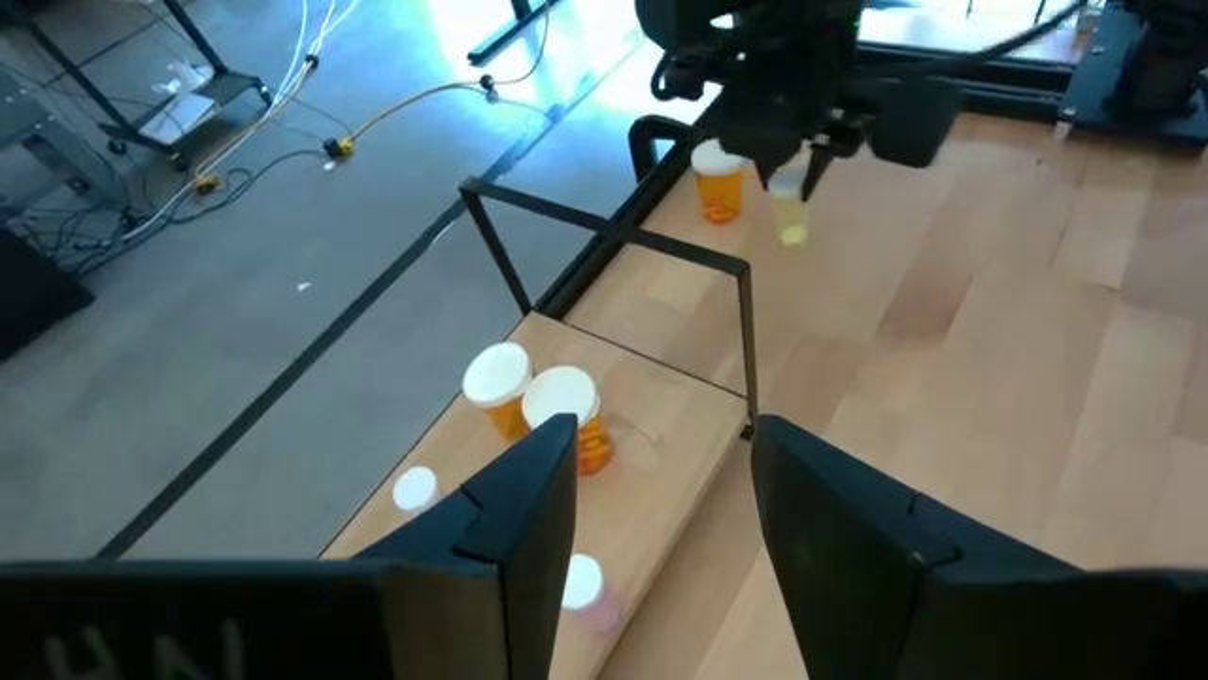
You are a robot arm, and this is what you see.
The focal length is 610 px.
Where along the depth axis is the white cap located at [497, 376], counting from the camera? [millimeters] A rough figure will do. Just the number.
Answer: 378
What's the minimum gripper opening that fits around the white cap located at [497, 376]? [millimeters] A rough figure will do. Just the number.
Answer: 45
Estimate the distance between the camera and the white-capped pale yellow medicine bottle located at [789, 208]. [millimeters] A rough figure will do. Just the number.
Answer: 497
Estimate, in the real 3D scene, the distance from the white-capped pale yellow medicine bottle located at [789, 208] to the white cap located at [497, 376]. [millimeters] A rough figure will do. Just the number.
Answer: 280
